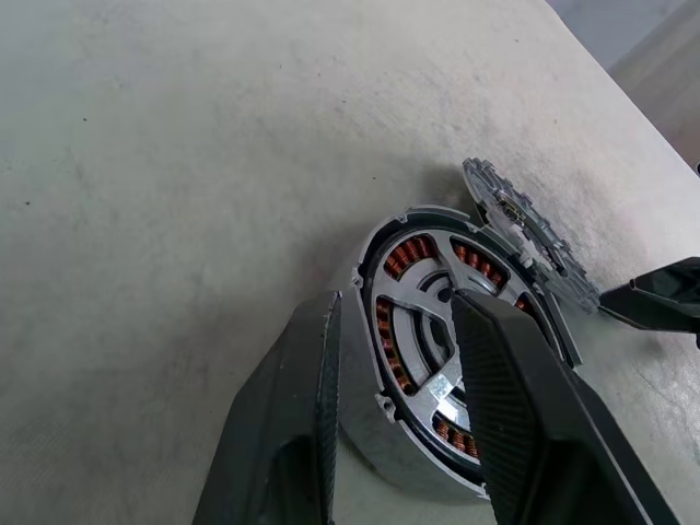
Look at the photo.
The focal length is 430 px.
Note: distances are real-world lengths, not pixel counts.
pixel (352, 219) / pixel (595, 335) distance ... 15 cm
range to pixel (189, 208) ... 14 cm
viewer distance to pixel (470, 400) ... 10 cm
pixel (400, 69) compared to pixel (37, 165), nearer ... Pixel (37, 165)
pixel (352, 219) or pixel (595, 335) in front ... Pixel (352, 219)
pixel (95, 370) camera range ... 10 cm
